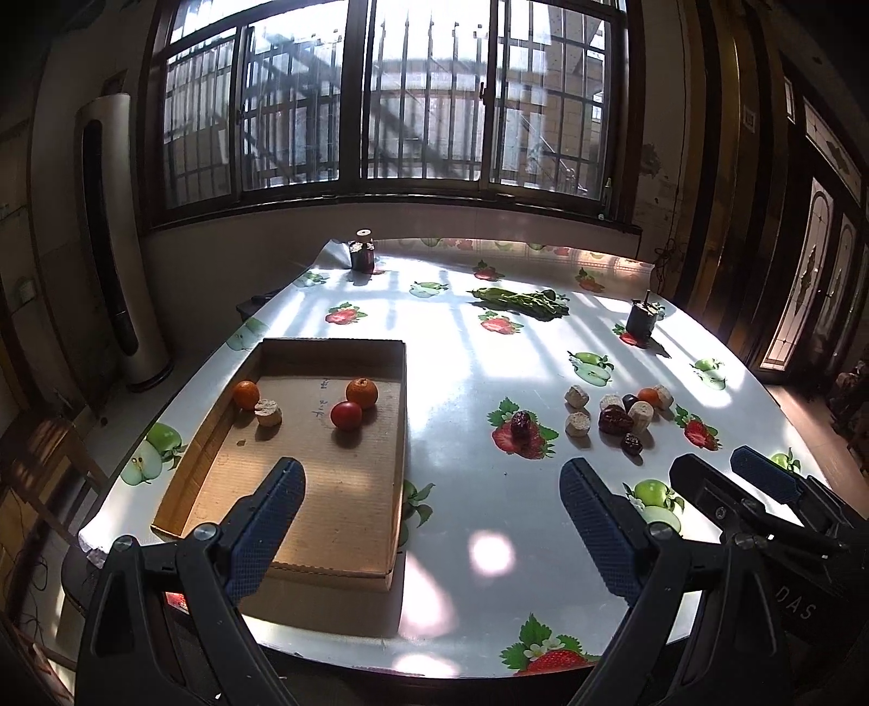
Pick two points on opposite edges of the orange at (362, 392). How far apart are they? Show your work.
Actual span ~ 3.5 cm
Edges: (347, 385), (376, 399)
Span in pixels = sqrt((376 - 347)**2 + (399 - 385)**2) = 32 px
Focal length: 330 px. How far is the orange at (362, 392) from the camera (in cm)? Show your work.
Depth = focal length * actual span / span in pixels = 330 * 3.5 / 32 = 36.1 cm
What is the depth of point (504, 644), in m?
0.166
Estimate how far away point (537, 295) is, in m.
0.602
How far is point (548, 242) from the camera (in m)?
1.341
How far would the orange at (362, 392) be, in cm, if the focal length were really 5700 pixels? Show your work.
Depth = focal length * actual span / span in pixels = 5700 * 3.5 / 32 = 623.4 cm
